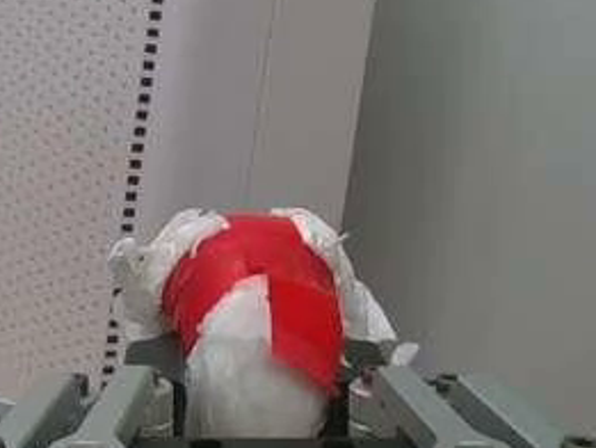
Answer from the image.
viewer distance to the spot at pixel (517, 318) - 1.101 m
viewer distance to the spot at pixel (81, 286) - 0.778 m
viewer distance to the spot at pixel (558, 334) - 1.068 m
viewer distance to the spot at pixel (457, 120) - 1.138 m
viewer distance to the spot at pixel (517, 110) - 1.088 m
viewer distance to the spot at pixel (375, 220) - 1.228 m
